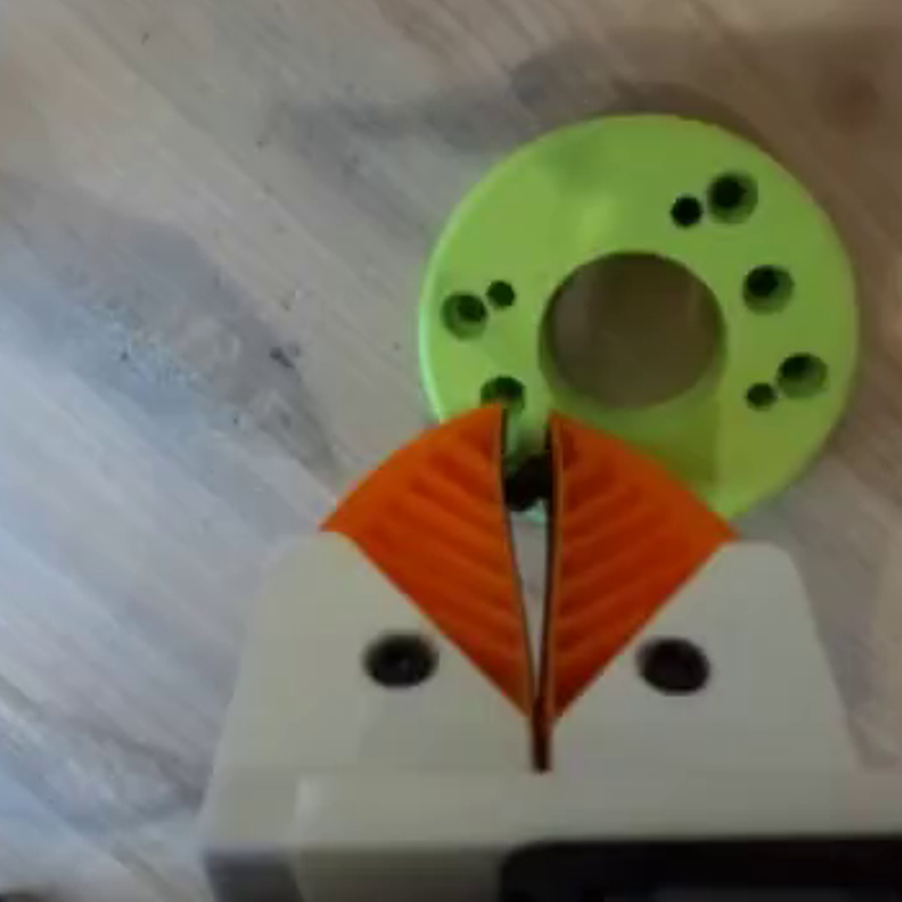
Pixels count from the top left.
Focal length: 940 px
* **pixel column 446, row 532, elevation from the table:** 0.09 m
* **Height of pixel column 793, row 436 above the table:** 0.02 m
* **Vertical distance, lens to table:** 0.21 m
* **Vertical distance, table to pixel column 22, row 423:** 0.00 m
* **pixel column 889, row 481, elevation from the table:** 0.00 m
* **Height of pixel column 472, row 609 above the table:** 0.10 m
